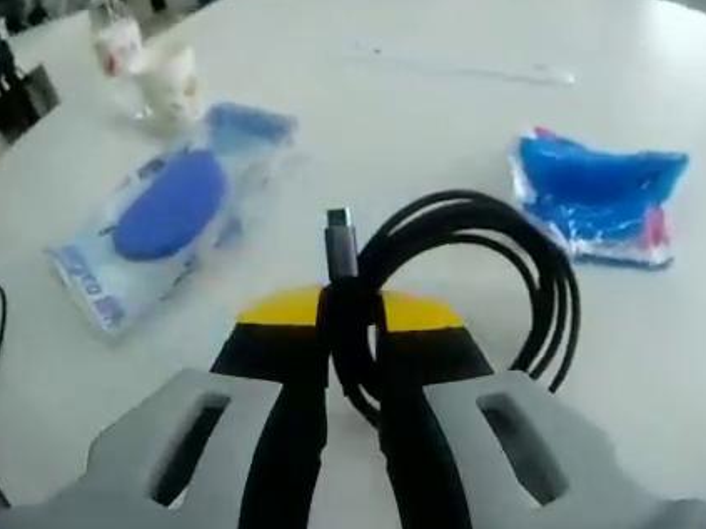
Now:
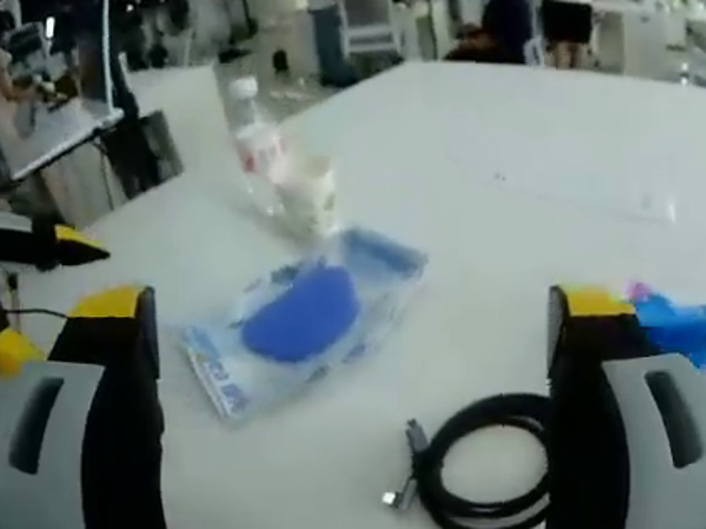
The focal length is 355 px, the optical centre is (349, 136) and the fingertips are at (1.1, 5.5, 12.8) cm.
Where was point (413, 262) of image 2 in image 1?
[280, 126]
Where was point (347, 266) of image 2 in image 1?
[213, 146]
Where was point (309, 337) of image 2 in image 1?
[179, 227]
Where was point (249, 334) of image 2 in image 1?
[119, 237]
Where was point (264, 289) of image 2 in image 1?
[132, 187]
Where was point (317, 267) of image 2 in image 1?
[183, 153]
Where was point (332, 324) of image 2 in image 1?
[201, 207]
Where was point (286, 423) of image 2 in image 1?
[166, 330]
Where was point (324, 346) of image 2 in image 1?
[195, 232]
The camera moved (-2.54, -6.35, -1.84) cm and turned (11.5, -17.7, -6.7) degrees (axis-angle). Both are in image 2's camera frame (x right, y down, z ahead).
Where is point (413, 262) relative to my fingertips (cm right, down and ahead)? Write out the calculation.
In image 1: (280, 126)
Lens distortion: too large to triangulate
Estimated depth ≈ 28.6 cm
Right of the camera ≈ 5.4 cm
Down from the camera ≈ 10.7 cm
Offset = (right, down, depth) - fingertips = (5.4, 10.7, 28.6) - (1.1, 5.5, 12.8) = (4.3, 5.2, 15.8) cm
If I closed now, would that point be between the fingertips? no
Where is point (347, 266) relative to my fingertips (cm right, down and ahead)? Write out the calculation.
In image 1: (213, 146)
Lens distortion: too large to triangulate
Estimated depth ≈ 31.2 cm
Right of the camera ≈ -0.2 cm
Down from the camera ≈ 12.0 cm
Offset = (right, down, depth) - fingertips = (-0.2, 12.0, 31.2) - (1.1, 5.5, 12.8) = (-1.3, 6.5, 18.4) cm
If I closed now, would that point be between the fingertips? no
